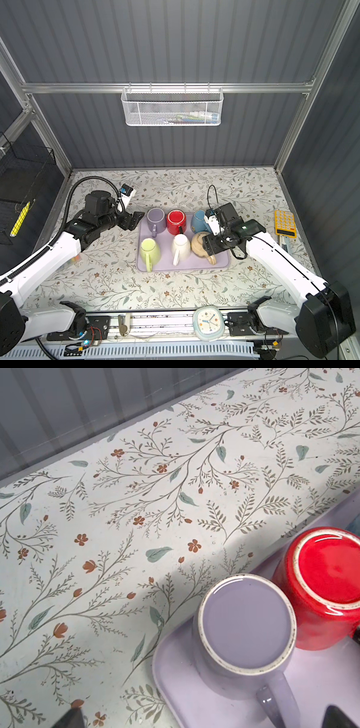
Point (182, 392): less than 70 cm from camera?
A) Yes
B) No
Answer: A
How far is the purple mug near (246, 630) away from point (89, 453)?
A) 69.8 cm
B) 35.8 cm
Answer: B
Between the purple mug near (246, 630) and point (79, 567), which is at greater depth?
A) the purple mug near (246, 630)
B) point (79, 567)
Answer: B
